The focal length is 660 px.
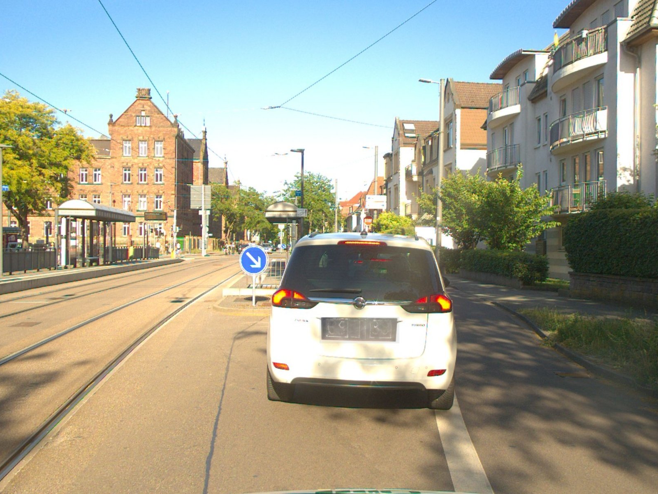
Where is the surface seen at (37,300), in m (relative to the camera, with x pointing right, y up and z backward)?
(-7.87, -1.38, -17.99)

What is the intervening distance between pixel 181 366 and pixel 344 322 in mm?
3382

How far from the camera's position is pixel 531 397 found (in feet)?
23.3

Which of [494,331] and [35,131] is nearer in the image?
[494,331]

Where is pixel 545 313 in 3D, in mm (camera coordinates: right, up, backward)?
(4489, -1317, -13768)

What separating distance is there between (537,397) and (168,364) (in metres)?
4.52

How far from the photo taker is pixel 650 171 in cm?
2380

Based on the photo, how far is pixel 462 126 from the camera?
4981cm

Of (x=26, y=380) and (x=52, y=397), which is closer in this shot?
(x=52, y=397)

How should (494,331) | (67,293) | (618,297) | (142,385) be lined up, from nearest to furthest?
(142,385) → (494,331) → (618,297) → (67,293)

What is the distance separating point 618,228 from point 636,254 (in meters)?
1.01

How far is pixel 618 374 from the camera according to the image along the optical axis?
27.0ft

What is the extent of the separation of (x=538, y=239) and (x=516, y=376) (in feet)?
85.3

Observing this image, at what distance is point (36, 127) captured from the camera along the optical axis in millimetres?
56244

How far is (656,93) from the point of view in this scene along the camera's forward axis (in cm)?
2363

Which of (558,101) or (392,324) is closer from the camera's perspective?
(392,324)

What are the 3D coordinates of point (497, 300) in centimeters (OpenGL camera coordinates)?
(475, -143, -1869)

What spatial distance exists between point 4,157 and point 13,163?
3.21 feet

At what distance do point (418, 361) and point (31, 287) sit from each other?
1886cm

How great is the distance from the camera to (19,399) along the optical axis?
6593 mm

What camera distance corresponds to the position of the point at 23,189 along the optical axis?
51.1 m

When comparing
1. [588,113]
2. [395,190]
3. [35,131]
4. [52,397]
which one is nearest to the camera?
[52,397]

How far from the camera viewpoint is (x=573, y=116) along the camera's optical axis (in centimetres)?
2886
